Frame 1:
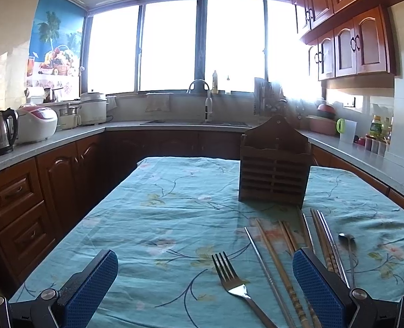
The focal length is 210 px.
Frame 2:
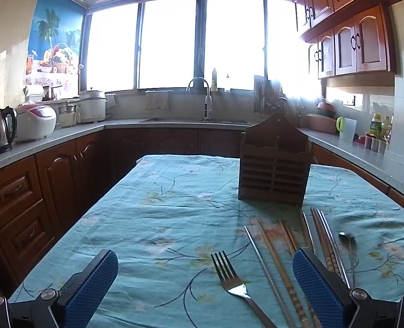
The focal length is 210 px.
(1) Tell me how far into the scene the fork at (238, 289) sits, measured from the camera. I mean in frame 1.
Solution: 20.7 centimeters
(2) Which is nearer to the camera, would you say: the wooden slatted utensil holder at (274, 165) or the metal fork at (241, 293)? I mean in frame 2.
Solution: the metal fork
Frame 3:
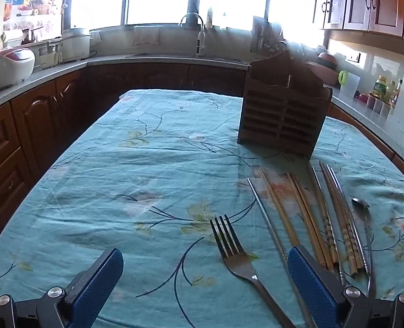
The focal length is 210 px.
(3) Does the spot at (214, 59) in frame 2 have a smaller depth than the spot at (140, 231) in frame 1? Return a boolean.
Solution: false
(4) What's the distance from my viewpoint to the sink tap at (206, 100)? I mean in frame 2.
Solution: 176.3 centimeters
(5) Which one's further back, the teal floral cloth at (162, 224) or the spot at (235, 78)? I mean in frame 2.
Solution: the spot at (235, 78)
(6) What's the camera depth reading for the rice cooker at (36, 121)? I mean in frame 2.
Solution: 88.5 centimeters
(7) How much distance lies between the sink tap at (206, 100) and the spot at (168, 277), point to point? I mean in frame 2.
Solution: 168.4 centimeters
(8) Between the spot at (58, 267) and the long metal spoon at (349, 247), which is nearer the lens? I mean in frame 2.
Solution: the spot at (58, 267)
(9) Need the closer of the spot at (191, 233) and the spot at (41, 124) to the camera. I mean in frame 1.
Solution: the spot at (191, 233)
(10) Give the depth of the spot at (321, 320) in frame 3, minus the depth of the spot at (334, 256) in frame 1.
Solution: -18.8 centimeters
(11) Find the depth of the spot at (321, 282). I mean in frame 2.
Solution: 6.8 centimeters
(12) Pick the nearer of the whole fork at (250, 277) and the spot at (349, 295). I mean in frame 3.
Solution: the spot at (349, 295)
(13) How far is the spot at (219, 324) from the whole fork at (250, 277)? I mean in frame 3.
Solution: 5.1 centimeters
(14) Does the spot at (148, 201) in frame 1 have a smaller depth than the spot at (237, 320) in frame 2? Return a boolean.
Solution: false
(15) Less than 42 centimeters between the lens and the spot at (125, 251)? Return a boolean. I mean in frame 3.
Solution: true
